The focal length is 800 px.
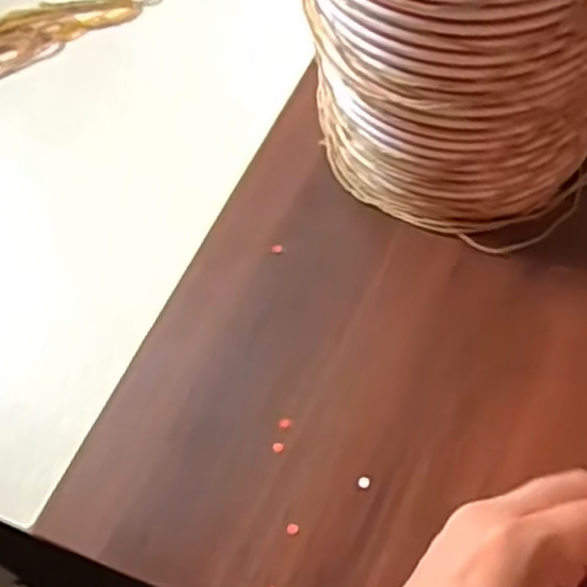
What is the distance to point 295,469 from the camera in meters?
0.405

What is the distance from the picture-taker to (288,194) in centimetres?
49.7

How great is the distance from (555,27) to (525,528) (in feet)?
0.741

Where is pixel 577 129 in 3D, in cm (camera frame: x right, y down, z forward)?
(15.5, -8.9, 43.0)

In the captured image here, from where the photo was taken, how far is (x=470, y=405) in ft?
1.328

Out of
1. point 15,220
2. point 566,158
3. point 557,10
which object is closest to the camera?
point 557,10

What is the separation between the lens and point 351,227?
48.0 cm

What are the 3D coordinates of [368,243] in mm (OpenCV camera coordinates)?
(45, -29, 471)

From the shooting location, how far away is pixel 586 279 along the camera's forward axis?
0.433 m

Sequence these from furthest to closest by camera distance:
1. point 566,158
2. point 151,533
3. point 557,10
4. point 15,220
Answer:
point 15,220
point 566,158
point 151,533
point 557,10

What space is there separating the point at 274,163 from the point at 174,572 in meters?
0.253

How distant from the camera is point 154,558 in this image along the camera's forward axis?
385mm

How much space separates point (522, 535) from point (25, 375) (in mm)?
315

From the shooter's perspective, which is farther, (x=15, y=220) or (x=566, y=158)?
(x=15, y=220)

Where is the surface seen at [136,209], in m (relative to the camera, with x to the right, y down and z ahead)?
(-0.108, -0.057, 0.587)

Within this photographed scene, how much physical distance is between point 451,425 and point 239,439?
11.0 cm

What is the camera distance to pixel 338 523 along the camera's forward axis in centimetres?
38.5

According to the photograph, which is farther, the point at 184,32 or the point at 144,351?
the point at 184,32

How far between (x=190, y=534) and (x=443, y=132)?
0.237 metres

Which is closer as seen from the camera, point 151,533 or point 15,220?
point 151,533

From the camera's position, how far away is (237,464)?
41.0cm

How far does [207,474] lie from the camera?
0.408m

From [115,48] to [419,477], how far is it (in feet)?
1.296
